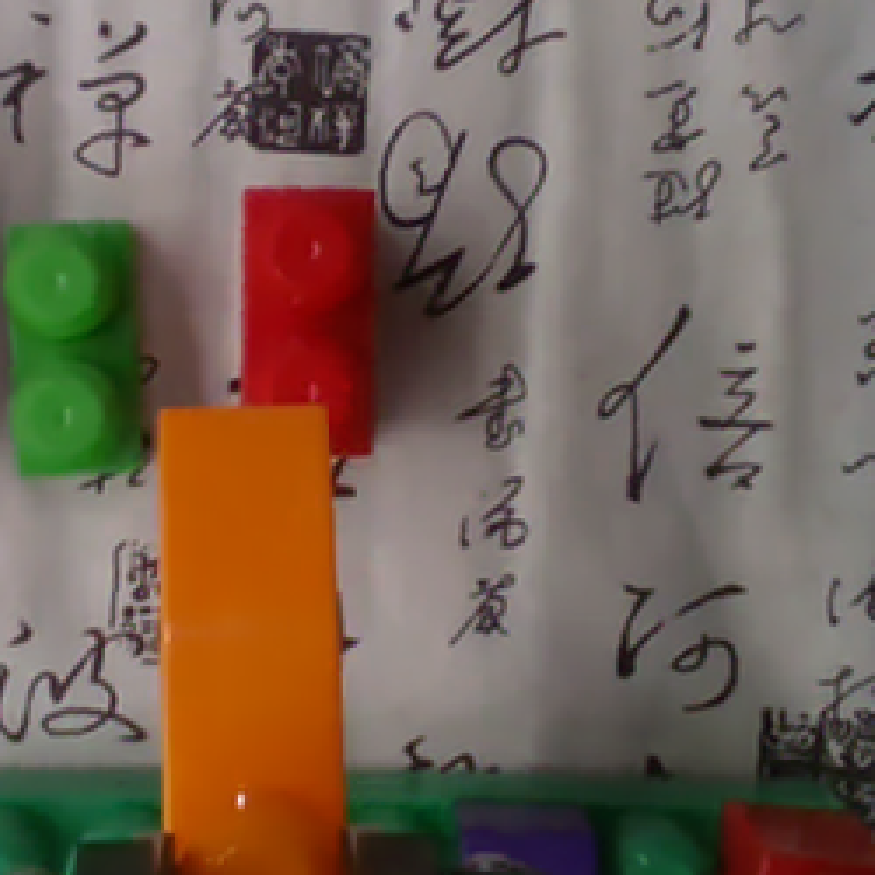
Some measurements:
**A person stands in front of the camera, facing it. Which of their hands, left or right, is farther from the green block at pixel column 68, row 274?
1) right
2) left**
2

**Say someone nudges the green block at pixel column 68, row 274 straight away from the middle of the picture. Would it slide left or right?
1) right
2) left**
2

